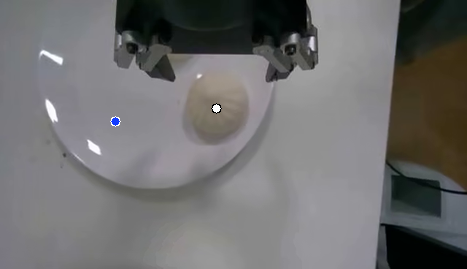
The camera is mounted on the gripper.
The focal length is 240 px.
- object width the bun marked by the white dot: 8.7 cm
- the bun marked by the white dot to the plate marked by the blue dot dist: 14.4 cm
